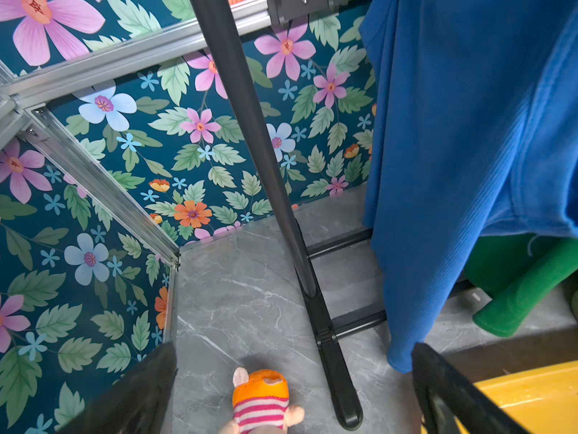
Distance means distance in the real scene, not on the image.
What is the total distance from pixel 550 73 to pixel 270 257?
1.676 feet

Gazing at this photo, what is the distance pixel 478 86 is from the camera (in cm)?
14.8

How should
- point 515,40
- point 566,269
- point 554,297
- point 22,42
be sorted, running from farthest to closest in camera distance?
point 554,297 > point 22,42 > point 566,269 > point 515,40

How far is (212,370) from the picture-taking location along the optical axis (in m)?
0.444

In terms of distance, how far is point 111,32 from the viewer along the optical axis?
0.346 metres

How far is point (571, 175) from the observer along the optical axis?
11.8 centimetres

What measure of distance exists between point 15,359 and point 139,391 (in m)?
0.391

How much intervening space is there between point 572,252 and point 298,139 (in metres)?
0.439

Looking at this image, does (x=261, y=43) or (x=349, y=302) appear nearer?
(x=261, y=43)

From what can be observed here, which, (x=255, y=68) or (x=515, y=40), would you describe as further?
(x=255, y=68)

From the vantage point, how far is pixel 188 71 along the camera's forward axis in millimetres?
393

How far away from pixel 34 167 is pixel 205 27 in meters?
0.417

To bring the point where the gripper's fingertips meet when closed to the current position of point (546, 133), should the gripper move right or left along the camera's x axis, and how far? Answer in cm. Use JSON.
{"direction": "right", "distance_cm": 12.1}

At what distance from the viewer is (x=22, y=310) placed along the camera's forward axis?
32.4 cm

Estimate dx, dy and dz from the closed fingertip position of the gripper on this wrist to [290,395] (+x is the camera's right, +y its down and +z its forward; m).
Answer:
(0.001, 0.223, 0.300)

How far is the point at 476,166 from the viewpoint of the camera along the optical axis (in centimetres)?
14.9

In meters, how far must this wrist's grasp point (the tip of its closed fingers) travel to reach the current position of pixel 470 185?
0.149

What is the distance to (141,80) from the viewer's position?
1.277ft

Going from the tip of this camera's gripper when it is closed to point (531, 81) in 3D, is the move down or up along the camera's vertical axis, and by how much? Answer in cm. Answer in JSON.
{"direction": "up", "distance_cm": 10.8}

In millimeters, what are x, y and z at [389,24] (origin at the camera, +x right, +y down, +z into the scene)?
(107, -191, 255)

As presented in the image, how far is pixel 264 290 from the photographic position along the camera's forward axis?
1.696 feet

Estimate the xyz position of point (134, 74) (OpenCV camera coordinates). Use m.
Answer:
(-0.235, -0.204, 0.381)

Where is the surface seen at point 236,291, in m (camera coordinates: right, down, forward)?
(-0.114, 0.151, 0.530)

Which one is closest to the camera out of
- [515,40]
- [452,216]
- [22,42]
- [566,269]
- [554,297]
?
[515,40]

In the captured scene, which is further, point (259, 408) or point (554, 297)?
point (554, 297)

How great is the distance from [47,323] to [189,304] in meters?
0.227

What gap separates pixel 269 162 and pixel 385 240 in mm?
272
